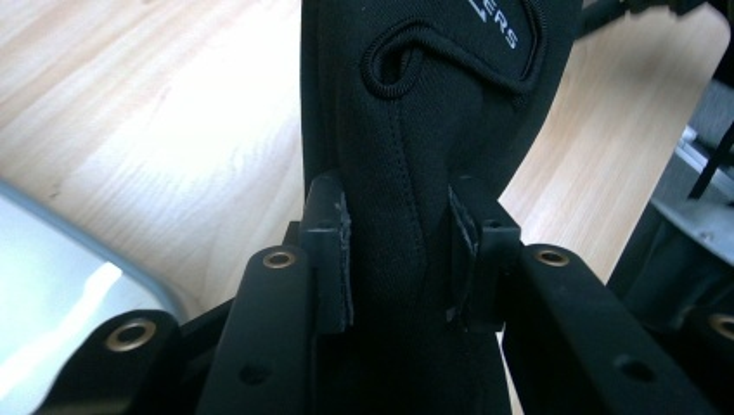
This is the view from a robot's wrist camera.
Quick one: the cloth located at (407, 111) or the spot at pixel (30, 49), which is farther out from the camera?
That's the spot at pixel (30, 49).
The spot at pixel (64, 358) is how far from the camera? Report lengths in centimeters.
I'd say 21 cm.
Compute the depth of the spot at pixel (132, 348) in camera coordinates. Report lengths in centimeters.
Roughly 6 cm.
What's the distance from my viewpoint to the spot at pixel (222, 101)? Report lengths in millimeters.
Looks like 276 mm.
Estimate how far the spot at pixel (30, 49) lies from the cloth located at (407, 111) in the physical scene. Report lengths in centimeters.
Around 31 cm.
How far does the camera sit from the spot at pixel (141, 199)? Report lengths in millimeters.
Looks like 249 mm.
